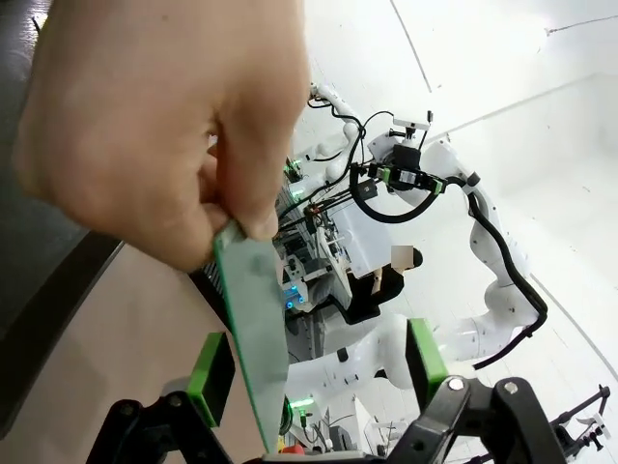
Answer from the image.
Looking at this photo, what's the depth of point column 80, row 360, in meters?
0.231 m
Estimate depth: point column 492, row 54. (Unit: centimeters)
360.3 cm
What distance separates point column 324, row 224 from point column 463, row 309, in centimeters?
206.7 cm
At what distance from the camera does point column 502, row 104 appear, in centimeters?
394.8 cm
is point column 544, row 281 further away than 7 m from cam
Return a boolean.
false
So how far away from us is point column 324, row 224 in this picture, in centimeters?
267.5 cm
